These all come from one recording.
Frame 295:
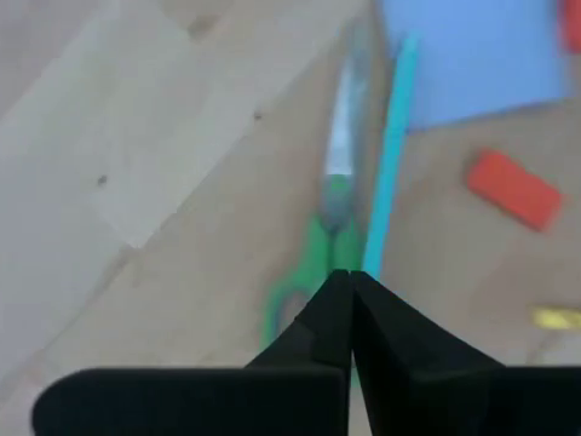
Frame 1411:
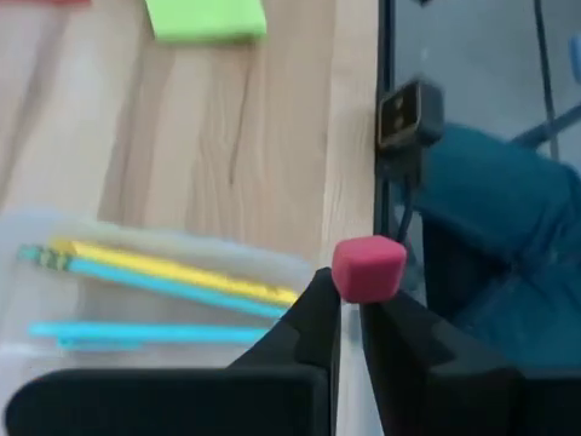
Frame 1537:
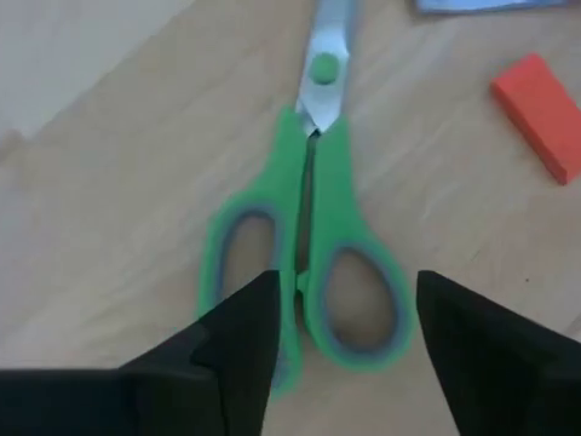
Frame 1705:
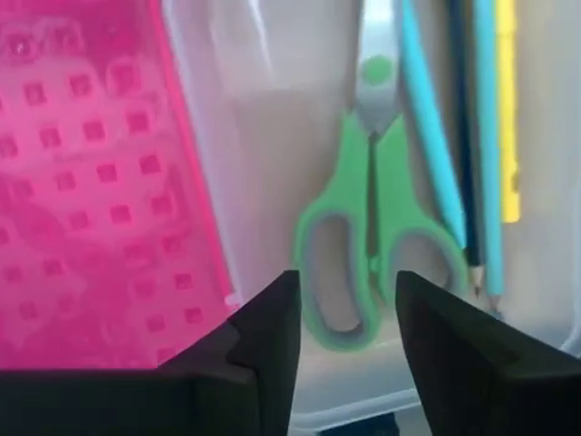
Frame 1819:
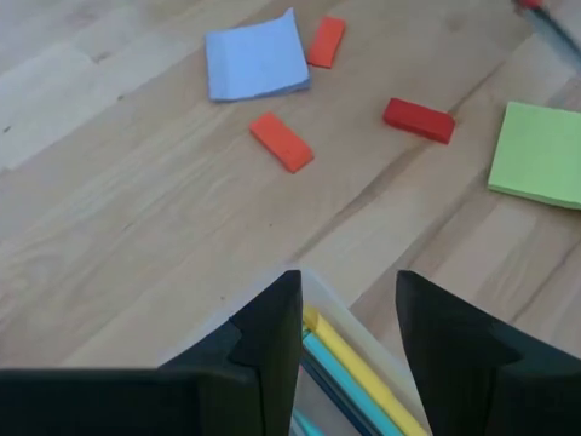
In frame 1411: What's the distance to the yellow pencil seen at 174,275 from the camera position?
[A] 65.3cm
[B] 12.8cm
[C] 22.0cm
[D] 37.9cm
C
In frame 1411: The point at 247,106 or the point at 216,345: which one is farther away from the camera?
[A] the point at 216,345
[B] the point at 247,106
B
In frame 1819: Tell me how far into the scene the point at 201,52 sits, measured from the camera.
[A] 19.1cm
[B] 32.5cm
B
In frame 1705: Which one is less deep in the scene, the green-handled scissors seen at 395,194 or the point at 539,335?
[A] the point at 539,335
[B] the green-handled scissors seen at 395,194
B
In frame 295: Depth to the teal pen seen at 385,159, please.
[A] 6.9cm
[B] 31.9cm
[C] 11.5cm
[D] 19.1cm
D
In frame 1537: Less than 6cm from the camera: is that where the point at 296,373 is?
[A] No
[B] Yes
A
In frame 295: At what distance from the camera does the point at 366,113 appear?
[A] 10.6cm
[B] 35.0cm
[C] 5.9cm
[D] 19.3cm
D
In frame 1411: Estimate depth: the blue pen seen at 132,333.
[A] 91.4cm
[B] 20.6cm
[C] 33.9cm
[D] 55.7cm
B
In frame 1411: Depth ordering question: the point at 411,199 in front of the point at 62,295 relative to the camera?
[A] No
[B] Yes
A
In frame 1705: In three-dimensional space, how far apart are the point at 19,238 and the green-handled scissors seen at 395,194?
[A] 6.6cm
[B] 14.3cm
B
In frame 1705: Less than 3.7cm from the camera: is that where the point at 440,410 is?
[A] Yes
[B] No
B
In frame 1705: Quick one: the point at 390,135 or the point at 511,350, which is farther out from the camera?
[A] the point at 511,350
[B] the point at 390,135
B
